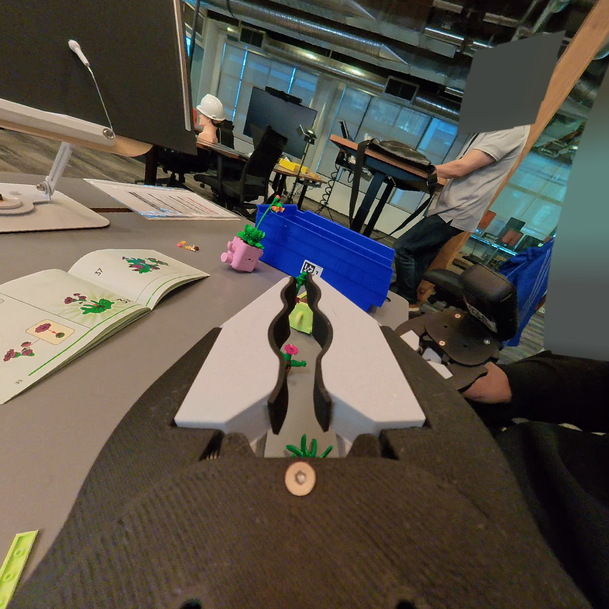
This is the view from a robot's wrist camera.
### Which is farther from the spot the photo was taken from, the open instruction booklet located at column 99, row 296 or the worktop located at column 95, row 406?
The open instruction booklet

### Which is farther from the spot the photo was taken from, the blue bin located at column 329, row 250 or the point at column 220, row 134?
The point at column 220, row 134

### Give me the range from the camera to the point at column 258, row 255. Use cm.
45.2 cm

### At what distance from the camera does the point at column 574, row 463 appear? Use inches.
8.1 in

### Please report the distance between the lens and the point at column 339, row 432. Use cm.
7.5 cm

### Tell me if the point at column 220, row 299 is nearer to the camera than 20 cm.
No

